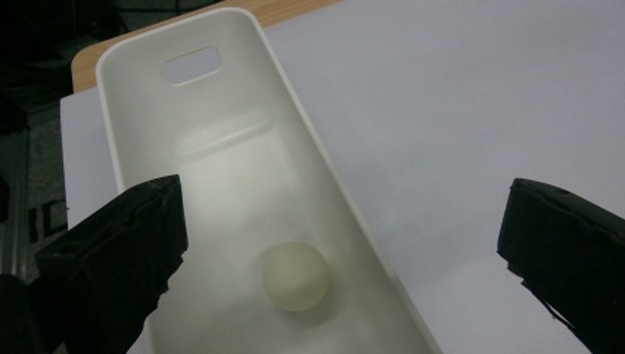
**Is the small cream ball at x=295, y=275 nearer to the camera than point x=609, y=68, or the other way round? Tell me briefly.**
The closer one is the small cream ball at x=295, y=275.

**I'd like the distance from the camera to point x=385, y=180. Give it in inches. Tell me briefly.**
The depth is 9.6 inches.

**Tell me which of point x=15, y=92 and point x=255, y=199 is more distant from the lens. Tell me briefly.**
It's point x=15, y=92.

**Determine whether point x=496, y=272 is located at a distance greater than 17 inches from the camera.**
nope

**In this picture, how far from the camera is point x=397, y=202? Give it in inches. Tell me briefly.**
Around 9.2 inches.

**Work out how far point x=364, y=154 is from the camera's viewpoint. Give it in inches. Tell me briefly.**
The camera is 10.0 inches from point x=364, y=154.

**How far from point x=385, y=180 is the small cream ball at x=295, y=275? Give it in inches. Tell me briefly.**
Straight line: 3.8 inches.

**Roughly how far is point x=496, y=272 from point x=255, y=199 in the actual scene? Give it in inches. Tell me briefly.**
About 6.8 inches.

